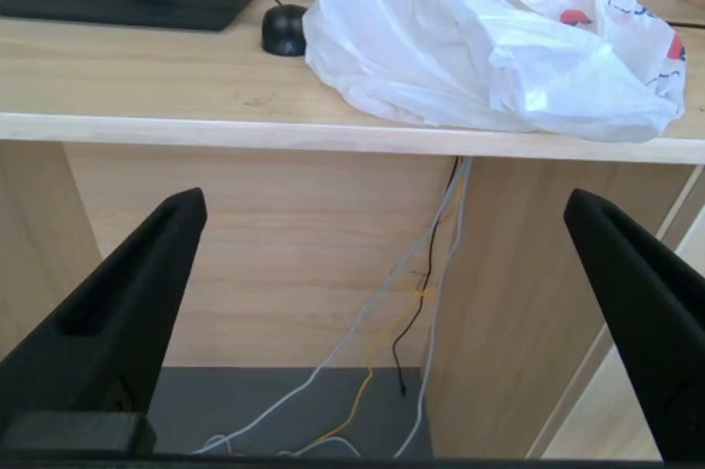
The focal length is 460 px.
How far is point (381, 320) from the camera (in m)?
1.098
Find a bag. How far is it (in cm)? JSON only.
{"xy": [498, 36], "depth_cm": 21.3}
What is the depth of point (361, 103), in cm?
32.5
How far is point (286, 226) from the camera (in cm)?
92.9
